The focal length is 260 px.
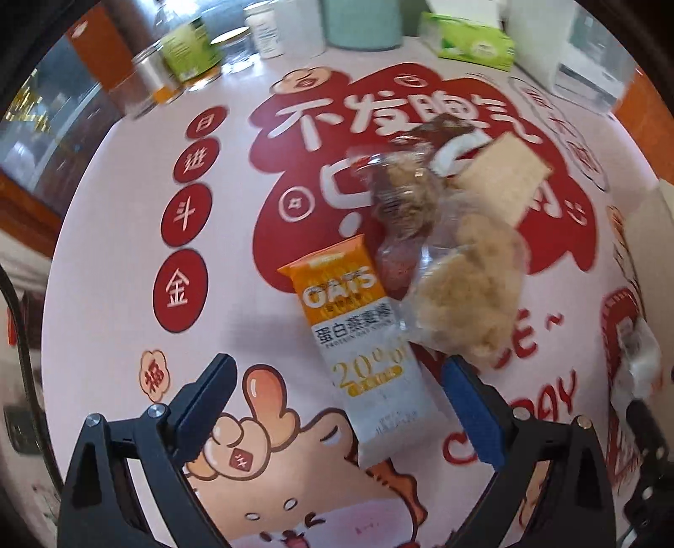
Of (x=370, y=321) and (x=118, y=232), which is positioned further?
(x=118, y=232)

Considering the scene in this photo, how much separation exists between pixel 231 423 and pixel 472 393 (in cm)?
13.6

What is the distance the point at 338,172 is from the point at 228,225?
3.56 inches

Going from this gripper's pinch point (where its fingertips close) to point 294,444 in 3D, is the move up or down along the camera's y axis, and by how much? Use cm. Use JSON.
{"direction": "down", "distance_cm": 5.8}

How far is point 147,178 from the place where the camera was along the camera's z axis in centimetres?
21.1

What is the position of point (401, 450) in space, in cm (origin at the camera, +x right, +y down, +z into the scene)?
(3.7, 9.4, 12.3)

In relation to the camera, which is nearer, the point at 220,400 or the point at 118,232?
the point at 220,400

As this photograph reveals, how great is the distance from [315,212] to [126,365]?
0.19 m

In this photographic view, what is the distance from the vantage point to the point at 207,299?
0.527 ft

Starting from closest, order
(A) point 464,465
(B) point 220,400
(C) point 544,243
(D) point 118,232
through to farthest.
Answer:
(B) point 220,400
(A) point 464,465
(C) point 544,243
(D) point 118,232

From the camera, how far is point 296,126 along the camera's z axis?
0.663 ft

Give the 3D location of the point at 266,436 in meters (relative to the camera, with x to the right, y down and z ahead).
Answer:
(-0.041, 0.090, 0.131)

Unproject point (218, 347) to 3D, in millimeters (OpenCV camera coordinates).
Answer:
(-74, 39, 150)

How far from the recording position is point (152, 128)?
248 mm

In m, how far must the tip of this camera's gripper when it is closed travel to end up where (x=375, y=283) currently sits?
0.04

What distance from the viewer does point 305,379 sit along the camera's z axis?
14.0 centimetres

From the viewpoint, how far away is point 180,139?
22.3 cm

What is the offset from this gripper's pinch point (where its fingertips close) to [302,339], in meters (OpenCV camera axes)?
(-0.019, -0.004, 0.017)

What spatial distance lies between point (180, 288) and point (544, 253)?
0.27 metres

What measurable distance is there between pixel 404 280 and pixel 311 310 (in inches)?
1.97

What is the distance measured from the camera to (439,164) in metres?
0.16

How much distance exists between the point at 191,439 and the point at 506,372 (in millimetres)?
166

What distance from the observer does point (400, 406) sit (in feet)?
0.37

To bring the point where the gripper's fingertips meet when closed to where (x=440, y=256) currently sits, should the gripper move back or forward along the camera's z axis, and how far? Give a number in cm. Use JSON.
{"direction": "back", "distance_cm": 2.1}

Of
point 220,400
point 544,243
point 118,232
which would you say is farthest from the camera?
point 118,232

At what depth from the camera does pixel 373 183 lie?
0.458 ft
